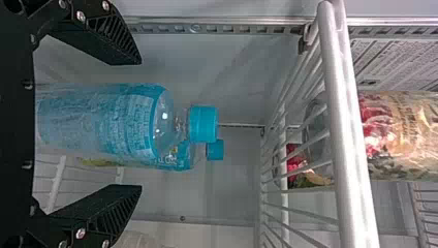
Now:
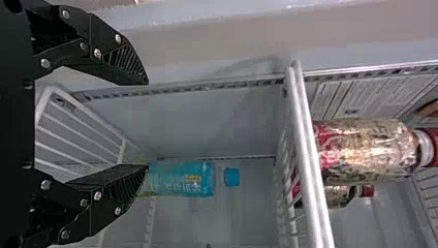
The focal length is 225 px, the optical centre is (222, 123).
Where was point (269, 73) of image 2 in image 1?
[284, 16]
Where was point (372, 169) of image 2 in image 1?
[421, 166]
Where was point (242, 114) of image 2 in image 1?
[235, 73]
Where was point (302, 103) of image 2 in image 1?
[343, 60]
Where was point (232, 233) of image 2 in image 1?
[209, 206]
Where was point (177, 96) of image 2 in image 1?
[149, 39]
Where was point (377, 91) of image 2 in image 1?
[414, 58]
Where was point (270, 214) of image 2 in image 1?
[251, 188]
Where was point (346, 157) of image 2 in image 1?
[390, 147]
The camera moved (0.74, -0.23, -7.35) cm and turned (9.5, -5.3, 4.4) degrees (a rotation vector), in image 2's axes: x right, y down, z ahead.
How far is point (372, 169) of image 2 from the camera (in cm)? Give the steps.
Match in image 1: (421, 166)
Lens distortion: small
Corrected for the turn = (421, 166) rotated by (-9.5, 5.3, -4.4) degrees = (477, 194)
Parallax in x = 477 - 372 = 105 px
Pixels from centre = 477 - 222 = 255 px
Depth = (focal length × move right - pixels from centre × move ahead) / parallax = (225 × 0.74 - 255 × (-7.35)) / 105 = (166.5 - (-1874.25)) / 105 = 2040.75 / 105 = 19.4 cm
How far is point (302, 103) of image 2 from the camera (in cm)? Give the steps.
Match in image 1: (343, 60)
Lens distortion: small
Corrected for the turn = (343, 60) rotated by (-9.5, 5.3, -4.4) degrees = (362, 87)
Parallax in x = 362 - 302 = 60 px
Pixels from centre = 362 - 222 = 140 px
Depth = (focal length × move right - pixels from centre × move ahead) / parallax = (225 × 0.74 - 140 × (-7.35)) / 60 = (166.5 - (-1029)) / 60 = 1195.5 / 60 = 19.9 cm
